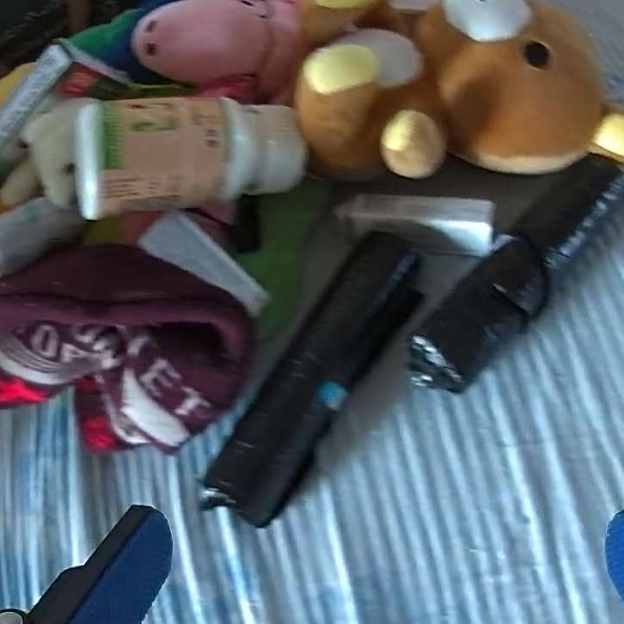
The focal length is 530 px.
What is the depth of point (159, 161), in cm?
19.3
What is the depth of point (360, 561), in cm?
22.2
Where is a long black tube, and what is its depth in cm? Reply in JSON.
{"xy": [315, 371], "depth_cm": 23.7}
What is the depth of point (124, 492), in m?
0.253
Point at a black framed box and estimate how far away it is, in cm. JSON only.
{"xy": [31, 2], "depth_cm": 32.1}
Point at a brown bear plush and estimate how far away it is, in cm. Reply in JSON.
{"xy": [486, 88], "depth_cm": 22.8}
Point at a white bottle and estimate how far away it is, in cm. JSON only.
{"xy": [177, 161], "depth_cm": 19.8}
